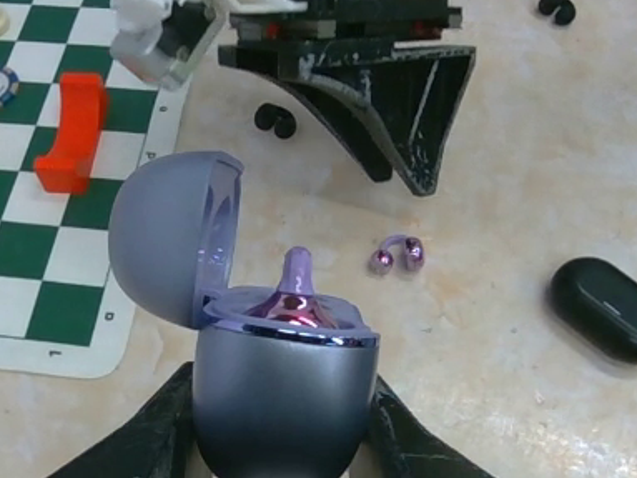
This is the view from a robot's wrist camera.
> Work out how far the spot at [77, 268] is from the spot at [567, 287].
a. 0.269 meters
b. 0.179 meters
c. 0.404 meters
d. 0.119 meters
a
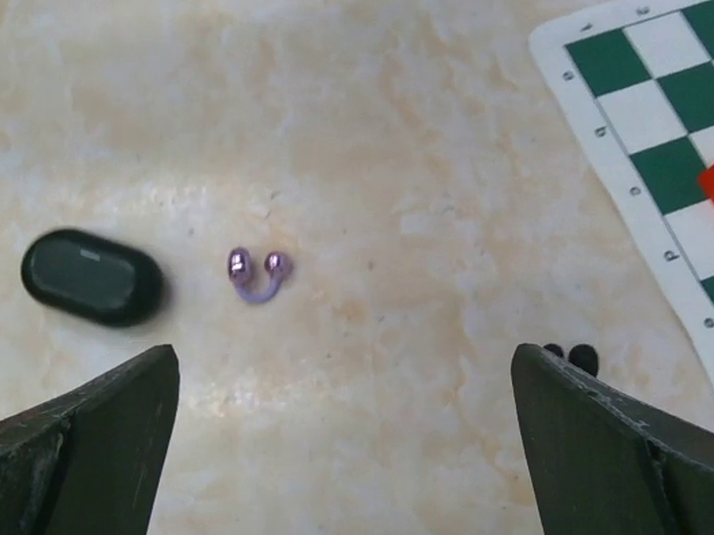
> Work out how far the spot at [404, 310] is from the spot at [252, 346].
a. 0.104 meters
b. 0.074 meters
b
